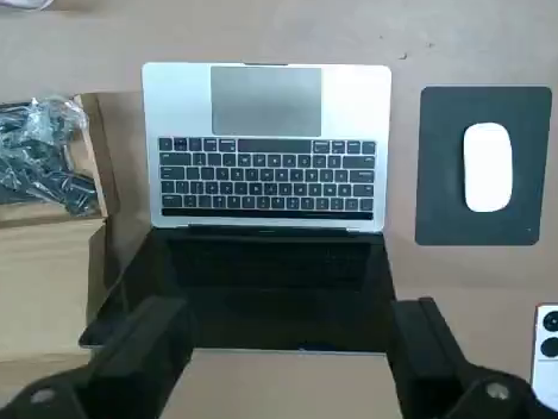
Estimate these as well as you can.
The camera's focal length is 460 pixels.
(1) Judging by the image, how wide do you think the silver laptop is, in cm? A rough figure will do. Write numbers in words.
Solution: twenty-one centimetres
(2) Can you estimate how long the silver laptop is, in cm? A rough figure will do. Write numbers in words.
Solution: thirty centimetres
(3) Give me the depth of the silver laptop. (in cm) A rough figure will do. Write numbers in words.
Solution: fifty-eight centimetres
